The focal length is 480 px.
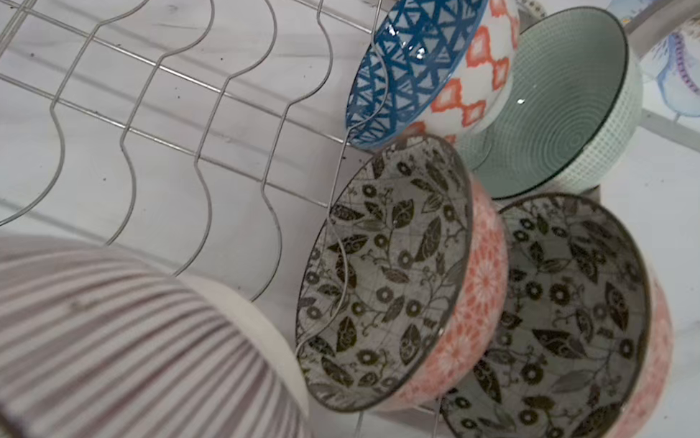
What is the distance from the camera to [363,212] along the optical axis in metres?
0.262

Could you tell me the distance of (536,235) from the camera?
261 mm

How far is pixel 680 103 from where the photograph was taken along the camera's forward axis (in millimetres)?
473

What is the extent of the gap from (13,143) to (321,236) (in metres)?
0.179

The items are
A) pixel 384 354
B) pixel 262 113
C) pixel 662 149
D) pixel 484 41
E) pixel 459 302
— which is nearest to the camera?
pixel 459 302

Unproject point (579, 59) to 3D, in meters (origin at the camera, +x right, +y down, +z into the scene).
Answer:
(0.121, -0.080, 0.264)

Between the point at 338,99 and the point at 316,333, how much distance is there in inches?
6.49

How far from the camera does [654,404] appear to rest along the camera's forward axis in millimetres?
190

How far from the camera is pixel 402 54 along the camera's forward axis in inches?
12.41

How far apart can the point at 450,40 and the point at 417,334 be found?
0.174 m

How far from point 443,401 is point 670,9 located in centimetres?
24.3

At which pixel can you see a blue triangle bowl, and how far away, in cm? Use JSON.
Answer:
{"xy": [417, 42], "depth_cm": 31.2}

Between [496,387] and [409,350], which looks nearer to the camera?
[409,350]

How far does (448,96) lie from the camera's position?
0.731 ft

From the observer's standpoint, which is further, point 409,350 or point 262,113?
point 262,113

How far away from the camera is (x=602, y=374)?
236mm

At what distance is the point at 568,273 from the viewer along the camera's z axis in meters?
0.261

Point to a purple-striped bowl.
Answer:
[57, 423]

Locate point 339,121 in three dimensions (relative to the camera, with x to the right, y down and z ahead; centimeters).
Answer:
(-0.9, -6.4, 33.3)

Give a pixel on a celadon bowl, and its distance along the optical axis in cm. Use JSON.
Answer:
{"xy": [558, 101], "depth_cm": 27.2}
